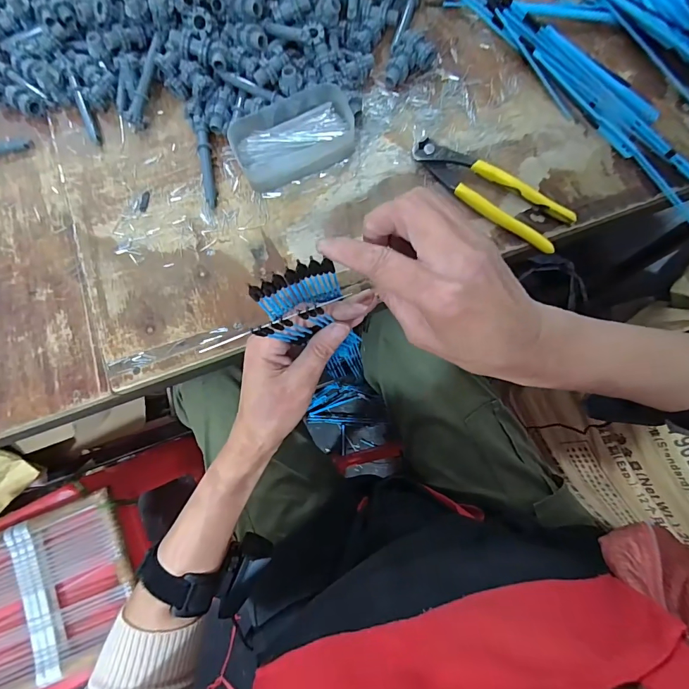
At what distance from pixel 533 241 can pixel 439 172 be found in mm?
115

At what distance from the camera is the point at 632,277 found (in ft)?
3.077

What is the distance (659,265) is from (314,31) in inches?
33.91

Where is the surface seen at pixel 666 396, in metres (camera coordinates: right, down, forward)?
(0.217, 0.035, 0.269)

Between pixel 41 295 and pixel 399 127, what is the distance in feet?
1.323

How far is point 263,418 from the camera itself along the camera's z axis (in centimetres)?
29.7

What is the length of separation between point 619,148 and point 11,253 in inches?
24.74

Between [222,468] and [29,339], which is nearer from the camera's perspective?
[222,468]

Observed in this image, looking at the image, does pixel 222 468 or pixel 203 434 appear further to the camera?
pixel 203 434

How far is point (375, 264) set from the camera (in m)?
0.218

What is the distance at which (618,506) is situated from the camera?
0.833 m

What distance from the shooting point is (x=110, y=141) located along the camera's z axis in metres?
0.432

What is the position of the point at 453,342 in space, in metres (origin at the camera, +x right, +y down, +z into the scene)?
(0.062, -0.001, 0.226)

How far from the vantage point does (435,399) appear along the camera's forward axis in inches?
17.08

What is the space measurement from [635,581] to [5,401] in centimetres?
51.7

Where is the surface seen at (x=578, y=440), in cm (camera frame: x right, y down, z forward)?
(51.0, 20.9, 87.0)

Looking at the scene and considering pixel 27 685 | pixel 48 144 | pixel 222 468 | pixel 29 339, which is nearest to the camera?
pixel 222 468

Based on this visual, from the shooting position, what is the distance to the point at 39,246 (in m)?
0.411

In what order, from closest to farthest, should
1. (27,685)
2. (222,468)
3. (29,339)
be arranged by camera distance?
(222,468), (29,339), (27,685)

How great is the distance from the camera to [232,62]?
412 millimetres

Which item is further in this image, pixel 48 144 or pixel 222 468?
pixel 48 144

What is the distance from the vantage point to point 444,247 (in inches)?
8.28

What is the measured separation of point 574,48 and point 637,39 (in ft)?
0.249
